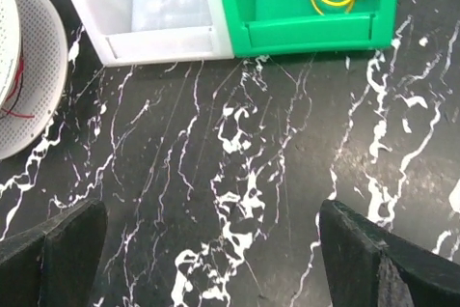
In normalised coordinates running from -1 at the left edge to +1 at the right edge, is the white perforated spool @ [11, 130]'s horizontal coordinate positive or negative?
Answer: negative
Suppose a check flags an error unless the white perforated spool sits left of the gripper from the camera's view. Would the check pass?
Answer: yes
